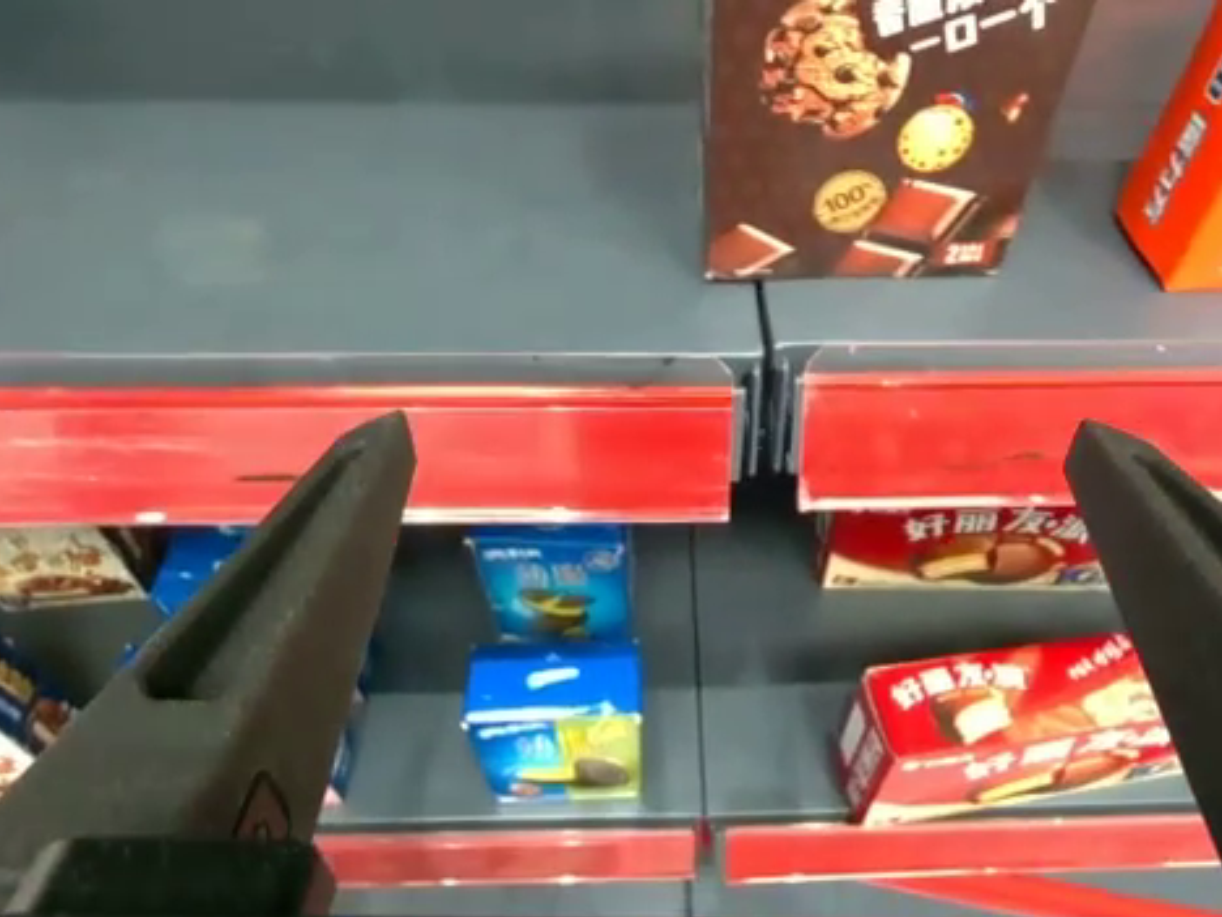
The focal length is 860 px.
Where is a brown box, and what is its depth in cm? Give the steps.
Location: (883, 131)
Edge pixels: (703, 141), (1045, 141)
Size in the image = 1045 − 703 = 342 px
Real size ≈ 9.0 cm
Depth = focal length × real size / size in the image = 860 × 9.0 / 342 = 22.6 cm
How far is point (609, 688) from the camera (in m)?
0.464
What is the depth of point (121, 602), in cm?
61.1
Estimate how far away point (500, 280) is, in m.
0.254
